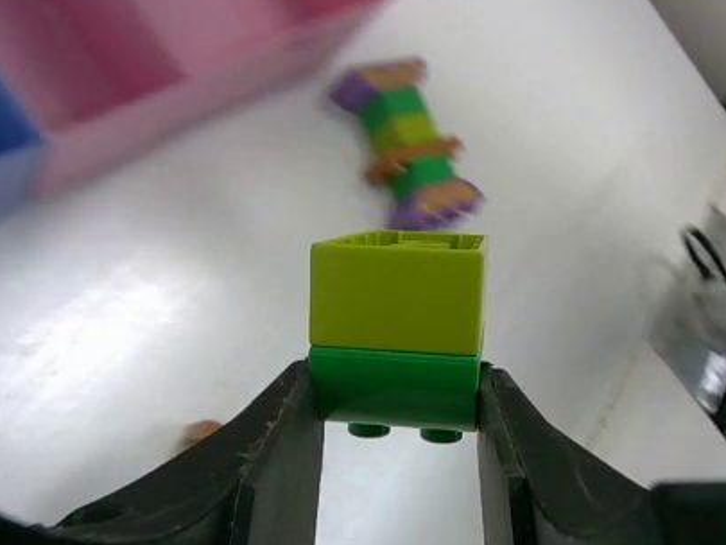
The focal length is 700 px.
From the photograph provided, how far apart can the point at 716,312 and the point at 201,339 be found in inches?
17.55

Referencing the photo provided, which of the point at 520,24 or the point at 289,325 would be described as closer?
the point at 289,325

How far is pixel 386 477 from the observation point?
0.411 meters

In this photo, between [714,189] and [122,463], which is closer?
[122,463]

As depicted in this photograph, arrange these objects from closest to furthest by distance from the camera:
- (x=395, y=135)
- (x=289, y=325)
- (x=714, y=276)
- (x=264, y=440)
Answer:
(x=264, y=440) < (x=289, y=325) < (x=395, y=135) < (x=714, y=276)

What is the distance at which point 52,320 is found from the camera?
1.143 ft

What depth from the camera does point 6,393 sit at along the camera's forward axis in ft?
1.081

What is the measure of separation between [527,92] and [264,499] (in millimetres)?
541

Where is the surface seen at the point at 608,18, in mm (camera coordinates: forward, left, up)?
(675, -241, 250)

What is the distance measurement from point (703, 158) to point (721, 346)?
205mm

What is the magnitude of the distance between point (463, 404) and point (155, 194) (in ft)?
0.987

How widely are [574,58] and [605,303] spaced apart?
0.762 ft

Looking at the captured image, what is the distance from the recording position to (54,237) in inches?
14.16

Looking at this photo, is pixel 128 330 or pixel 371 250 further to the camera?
pixel 128 330

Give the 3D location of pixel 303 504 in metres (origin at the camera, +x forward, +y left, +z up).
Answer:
(0.118, 0.010, -0.039)

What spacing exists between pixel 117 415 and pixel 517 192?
0.329m

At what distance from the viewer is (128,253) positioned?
0.375 metres

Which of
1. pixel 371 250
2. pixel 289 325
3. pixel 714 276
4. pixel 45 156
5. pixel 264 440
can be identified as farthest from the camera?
pixel 714 276

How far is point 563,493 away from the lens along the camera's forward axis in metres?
0.077

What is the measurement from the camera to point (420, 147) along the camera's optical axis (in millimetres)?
455

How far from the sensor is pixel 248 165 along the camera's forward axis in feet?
1.397

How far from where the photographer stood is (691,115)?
705mm

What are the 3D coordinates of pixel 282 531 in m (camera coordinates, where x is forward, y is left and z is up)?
(0.103, 0.012, -0.038)
